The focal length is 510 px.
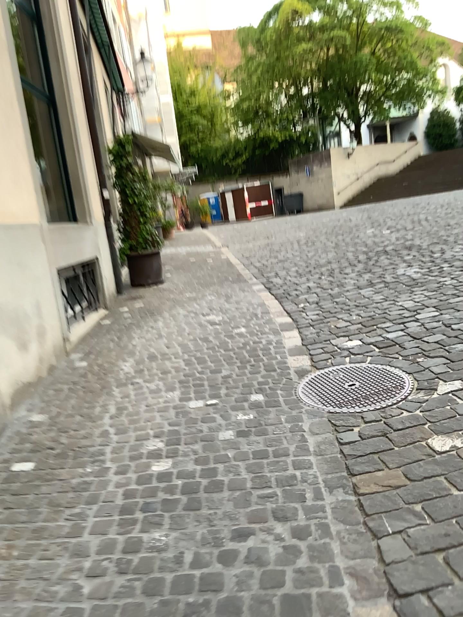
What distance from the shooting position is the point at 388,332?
4.07 metres

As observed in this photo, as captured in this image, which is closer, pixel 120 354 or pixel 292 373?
pixel 292 373

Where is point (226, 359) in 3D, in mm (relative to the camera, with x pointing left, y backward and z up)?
(45, -4000, -408)

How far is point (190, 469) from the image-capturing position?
2.51 meters

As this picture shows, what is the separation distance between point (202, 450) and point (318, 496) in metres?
0.70

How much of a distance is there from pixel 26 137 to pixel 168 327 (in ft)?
6.77

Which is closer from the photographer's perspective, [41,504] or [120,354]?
[41,504]

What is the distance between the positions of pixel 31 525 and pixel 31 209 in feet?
8.27

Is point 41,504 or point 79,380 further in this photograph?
point 79,380

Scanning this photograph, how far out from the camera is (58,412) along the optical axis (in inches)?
131

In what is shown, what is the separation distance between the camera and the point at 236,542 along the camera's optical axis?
1991 mm

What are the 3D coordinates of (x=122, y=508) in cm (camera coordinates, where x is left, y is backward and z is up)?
(48, -228, -89)

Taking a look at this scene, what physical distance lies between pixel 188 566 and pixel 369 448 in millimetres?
1078

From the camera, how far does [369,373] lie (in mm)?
3381

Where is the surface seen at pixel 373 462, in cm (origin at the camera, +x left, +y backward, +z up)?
(-66, -241, -73)

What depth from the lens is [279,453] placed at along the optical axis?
258cm

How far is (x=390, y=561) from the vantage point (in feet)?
5.94

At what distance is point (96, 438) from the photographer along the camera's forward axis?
293 centimetres

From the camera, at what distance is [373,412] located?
2869 mm

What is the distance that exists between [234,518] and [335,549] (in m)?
0.44

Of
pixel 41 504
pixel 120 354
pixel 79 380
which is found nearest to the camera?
pixel 41 504

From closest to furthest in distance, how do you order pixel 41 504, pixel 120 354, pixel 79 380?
pixel 41 504
pixel 79 380
pixel 120 354

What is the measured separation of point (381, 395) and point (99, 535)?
177cm
